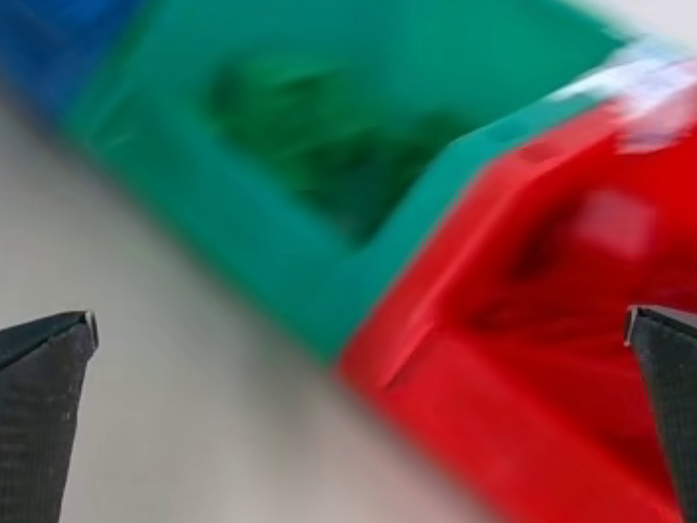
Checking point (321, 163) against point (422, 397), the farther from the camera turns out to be point (321, 163).
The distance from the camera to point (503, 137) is 21cm.
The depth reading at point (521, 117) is 23cm.
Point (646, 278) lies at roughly 23cm from the camera.
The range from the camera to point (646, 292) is 23cm.
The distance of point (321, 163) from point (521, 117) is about 8cm.
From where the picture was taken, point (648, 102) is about 26cm away.
